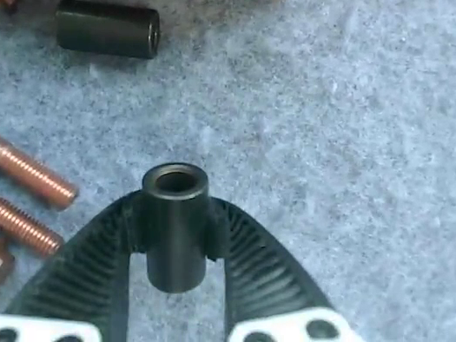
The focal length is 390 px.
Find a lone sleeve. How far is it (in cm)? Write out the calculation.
Pixel: (108, 29)
Edges: (57, 22), (159, 34)
Size in the image = √((159 − 57)² + (34 − 22)²) = 103 px
Real size ≈ 3.5 cm
Depth = focal length × real size / size in the image = 390 × 3.5 / 103 = 13.3 cm
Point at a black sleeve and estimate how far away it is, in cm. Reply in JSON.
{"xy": [174, 239], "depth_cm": 10.8}
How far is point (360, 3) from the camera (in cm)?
15.5
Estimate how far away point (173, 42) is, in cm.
15.0
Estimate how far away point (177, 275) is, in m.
0.113
